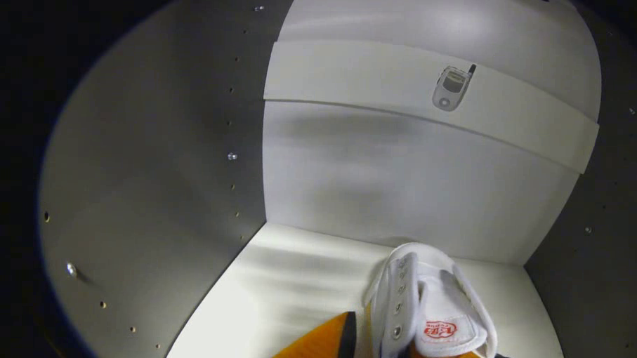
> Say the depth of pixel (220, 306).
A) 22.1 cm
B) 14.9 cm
B)
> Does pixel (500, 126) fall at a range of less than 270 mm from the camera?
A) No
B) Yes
B)
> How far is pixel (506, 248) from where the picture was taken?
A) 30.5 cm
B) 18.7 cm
B)
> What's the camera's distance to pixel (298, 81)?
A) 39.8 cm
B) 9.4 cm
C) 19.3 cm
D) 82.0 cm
C)
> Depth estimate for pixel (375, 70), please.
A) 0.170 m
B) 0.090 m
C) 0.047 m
A)
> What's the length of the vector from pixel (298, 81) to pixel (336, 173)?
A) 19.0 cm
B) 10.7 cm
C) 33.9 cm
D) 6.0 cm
B)
